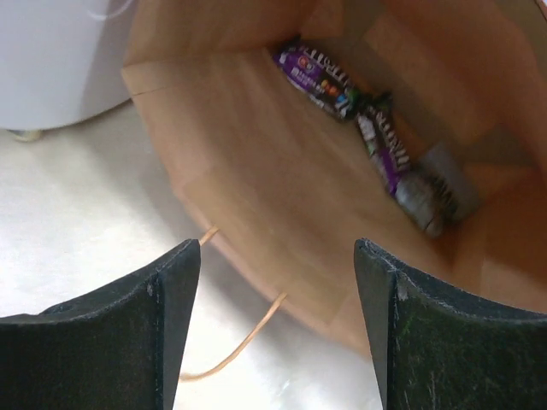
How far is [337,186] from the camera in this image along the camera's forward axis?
0.38 metres

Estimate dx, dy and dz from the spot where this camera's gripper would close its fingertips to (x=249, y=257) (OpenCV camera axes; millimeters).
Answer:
(-21, 21, 106)

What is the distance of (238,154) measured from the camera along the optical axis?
12.07 inches

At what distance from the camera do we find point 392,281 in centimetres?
10.0

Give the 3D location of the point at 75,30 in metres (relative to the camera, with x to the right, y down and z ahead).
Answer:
(-0.128, -0.113, 0.209)

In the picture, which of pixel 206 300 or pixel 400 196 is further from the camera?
pixel 400 196

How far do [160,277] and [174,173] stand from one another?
0.16 metres

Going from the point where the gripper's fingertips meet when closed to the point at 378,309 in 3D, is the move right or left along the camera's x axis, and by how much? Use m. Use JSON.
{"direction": "right", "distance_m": 0.035}

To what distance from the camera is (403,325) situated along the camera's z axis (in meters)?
0.09

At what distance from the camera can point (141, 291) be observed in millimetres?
88

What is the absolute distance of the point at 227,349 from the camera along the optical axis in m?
0.28

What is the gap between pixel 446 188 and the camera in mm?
395

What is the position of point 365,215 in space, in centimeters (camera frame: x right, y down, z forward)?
(9.6, 0.7, 37.6)

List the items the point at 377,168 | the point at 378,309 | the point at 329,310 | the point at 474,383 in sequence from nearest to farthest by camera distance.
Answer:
the point at 474,383 → the point at 378,309 → the point at 329,310 → the point at 377,168

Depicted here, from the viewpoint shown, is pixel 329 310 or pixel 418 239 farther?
pixel 418 239

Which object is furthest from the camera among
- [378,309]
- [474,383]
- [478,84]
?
[478,84]

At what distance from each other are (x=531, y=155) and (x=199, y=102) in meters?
0.33

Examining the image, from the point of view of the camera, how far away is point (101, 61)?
24.0 cm

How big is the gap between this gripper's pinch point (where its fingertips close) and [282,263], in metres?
0.12

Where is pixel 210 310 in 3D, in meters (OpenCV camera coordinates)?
(-0.059, 0.087, 0.288)

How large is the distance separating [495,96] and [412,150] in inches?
4.17

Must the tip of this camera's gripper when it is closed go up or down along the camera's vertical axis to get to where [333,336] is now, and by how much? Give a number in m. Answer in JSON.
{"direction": "down", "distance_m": 0.074}

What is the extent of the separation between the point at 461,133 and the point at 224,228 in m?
0.29

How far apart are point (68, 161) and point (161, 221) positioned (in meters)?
0.10

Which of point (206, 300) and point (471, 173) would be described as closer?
point (206, 300)

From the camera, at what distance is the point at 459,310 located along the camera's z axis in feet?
0.23

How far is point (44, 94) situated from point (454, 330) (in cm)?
28.1
